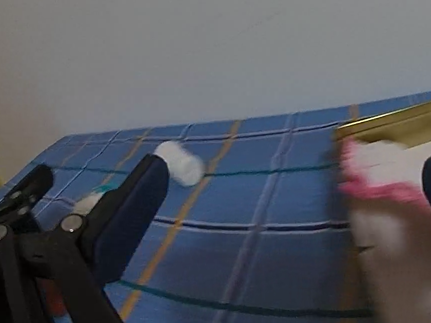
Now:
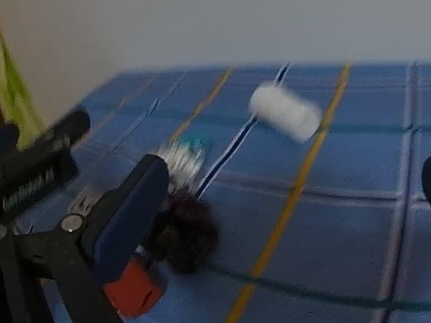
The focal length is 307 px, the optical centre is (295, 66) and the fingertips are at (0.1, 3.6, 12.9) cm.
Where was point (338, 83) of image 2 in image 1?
[229, 135]
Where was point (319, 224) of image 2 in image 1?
[189, 247]
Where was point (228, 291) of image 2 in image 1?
[122, 295]
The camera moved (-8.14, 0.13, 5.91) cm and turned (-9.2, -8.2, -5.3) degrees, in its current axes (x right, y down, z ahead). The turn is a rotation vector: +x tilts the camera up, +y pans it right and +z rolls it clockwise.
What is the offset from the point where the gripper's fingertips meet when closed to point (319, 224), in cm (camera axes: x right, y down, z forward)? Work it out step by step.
In image 1: (189, 247)
Lens distortion: too large to triangulate
Depth ≈ 18.3 cm
Right of the camera ≈ 1.6 cm
Down from the camera ≈ 10.4 cm
Offset = (right, down, depth) - fingertips = (1.6, 10.4, 18.3) - (0.1, 3.6, 12.9) = (1.5, 6.8, 5.4) cm
Would closing now pinch that exact spot? no
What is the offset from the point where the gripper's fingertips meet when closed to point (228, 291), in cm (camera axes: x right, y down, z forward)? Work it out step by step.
In image 1: (122, 295)
Lens distortion: too large to triangulate
Depth ≈ 14.6 cm
Right of the camera ≈ -4.1 cm
Down from the camera ≈ 13.6 cm
Offset = (right, down, depth) - fingertips = (-4.1, 13.6, 14.6) - (0.1, 3.6, 12.9) = (-4.2, 10.0, 1.7) cm
Would closing now pinch that exact spot? no
